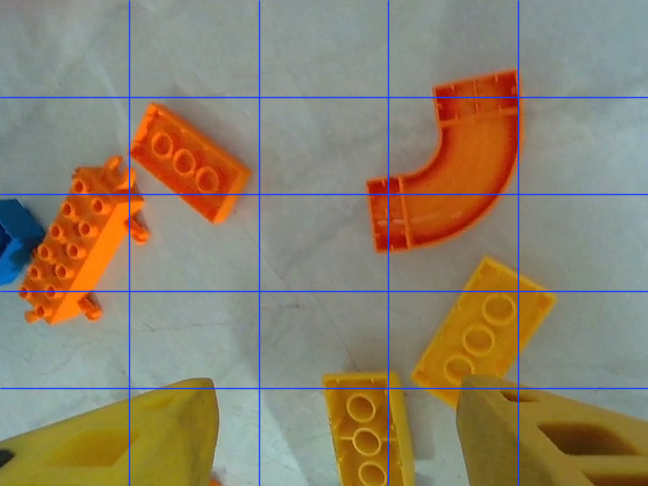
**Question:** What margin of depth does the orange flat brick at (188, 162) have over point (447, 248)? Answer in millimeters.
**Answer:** 30

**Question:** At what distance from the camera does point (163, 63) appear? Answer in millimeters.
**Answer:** 235

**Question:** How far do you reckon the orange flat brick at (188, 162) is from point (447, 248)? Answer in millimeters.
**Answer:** 134

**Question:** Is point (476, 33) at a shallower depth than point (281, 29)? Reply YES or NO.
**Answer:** YES

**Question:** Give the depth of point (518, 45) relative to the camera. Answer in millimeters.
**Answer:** 176

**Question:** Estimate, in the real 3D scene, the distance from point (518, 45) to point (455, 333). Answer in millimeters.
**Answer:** 121

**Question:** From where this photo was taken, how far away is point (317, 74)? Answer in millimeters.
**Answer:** 207

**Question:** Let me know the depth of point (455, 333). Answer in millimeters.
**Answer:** 192

